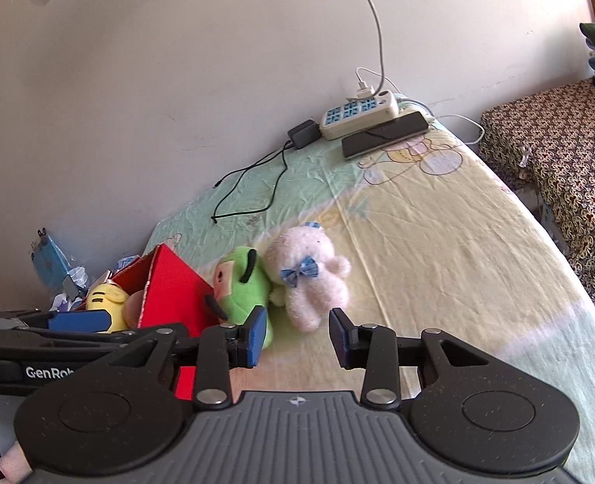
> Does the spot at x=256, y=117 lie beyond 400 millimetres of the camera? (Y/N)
Y
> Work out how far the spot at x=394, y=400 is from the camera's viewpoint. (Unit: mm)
54 millimetres
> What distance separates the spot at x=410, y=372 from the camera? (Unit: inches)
8 inches
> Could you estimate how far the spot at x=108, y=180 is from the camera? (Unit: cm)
69 centimetres
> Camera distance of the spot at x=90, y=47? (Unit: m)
0.44 metres
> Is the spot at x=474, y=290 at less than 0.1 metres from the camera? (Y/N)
N
